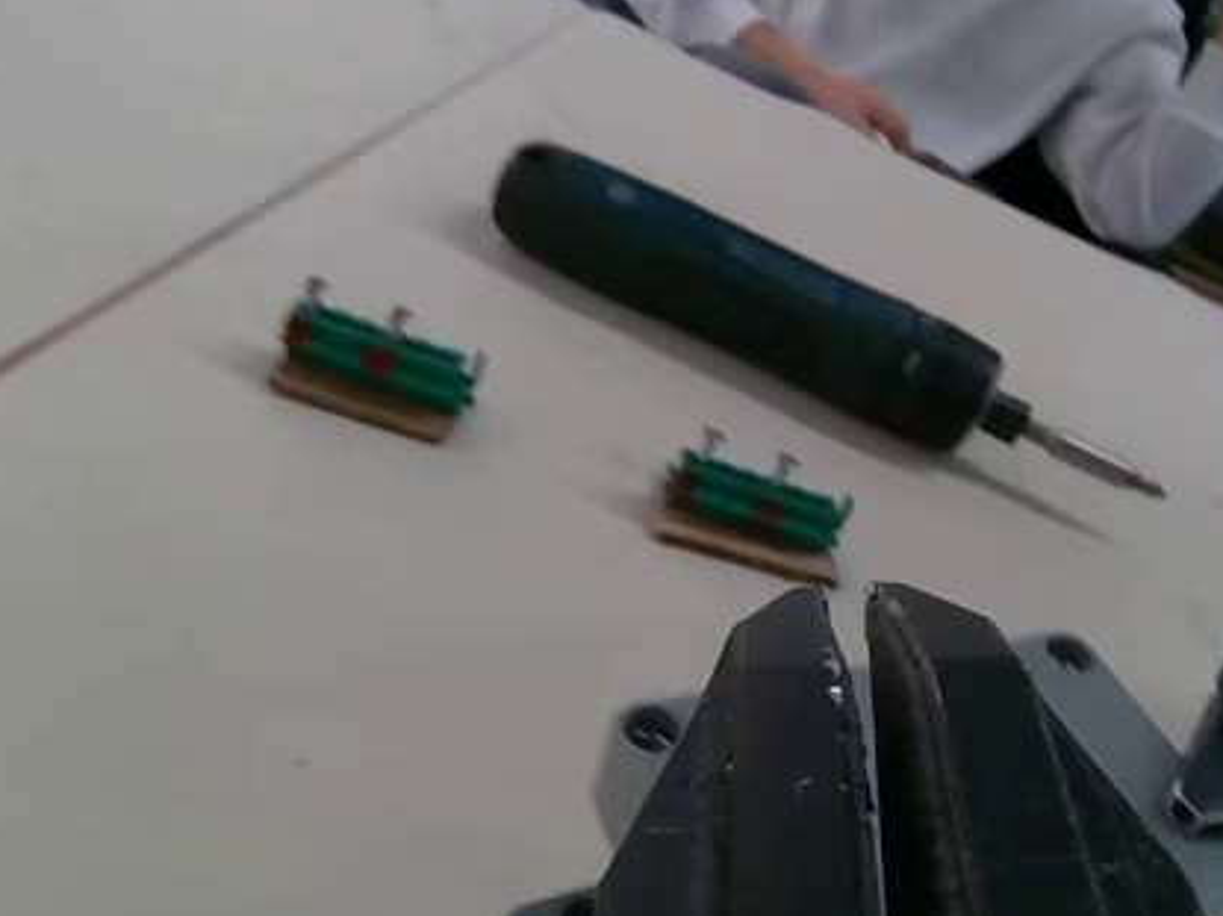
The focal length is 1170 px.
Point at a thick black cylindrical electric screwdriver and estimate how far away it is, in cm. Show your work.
Position in the image: (623, 237)
Edges: (499, 181), (1161, 490)
Size in pixels = sqrt((1161 - 499)**2 + (490 - 181)**2) = 731 px
True size ~ 23.3 cm
Depth = focal length * true size / size in pixels = 1170 * 23.3 / 731 = 37.3 cm
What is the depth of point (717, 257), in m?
0.360
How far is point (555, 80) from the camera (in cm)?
50.9
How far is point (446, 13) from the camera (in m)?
0.526
